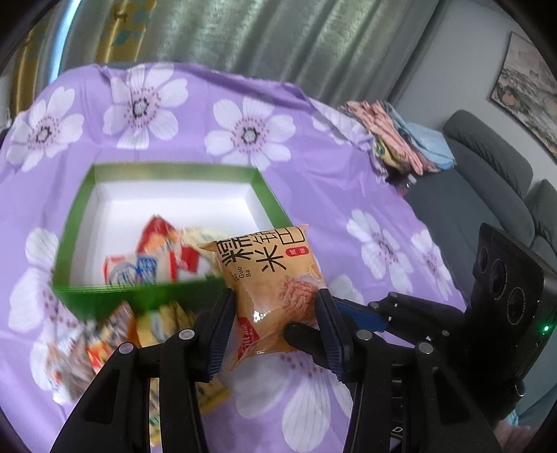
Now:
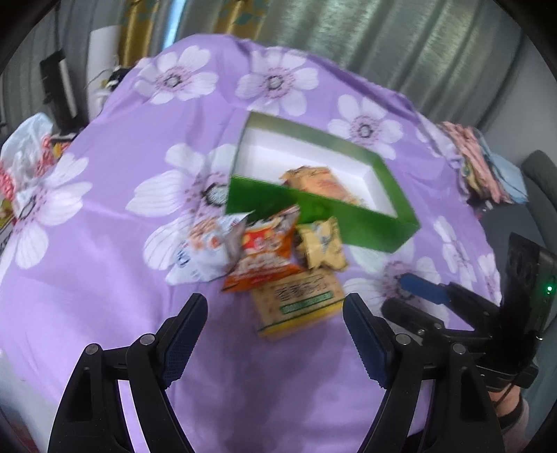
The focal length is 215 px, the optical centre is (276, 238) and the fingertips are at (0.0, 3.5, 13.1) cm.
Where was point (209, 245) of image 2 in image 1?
[54, 380]
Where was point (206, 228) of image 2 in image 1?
[51, 357]
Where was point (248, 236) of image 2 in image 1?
[90, 354]
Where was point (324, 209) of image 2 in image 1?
[166, 290]
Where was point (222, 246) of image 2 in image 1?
[63, 381]
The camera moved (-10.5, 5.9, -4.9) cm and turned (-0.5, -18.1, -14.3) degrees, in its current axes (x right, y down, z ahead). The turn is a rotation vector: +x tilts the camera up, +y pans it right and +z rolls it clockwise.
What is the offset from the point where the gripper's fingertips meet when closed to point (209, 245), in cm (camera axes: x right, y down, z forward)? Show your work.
In image 1: (54, 380)
Lens distortion: too large to triangulate
Estimated depth ≈ 16.5 cm
Right of the camera ≈ -5.3 cm
Down from the camera ≈ 0.5 cm
Offset = (right, down, depth) - fingertips = (-5.3, 0.5, 16.5) - (0.0, 3.5, 13.1) = (-5.3, -3.0, 3.4) cm
Would closing now pinch that exact spot? no
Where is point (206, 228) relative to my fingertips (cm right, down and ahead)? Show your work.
In image 1: (51, 357)
Lens distortion: too large to triangulate
Estimated depth ≈ 17.8 cm
Right of the camera ≈ -6.0 cm
Down from the camera ≈ -0.8 cm
Offset = (right, down, depth) - fingertips = (-6.0, -0.8, 17.8) - (0.0, 3.5, 13.1) = (-6.0, -4.3, 4.7) cm
Would closing now pinch that exact spot? no
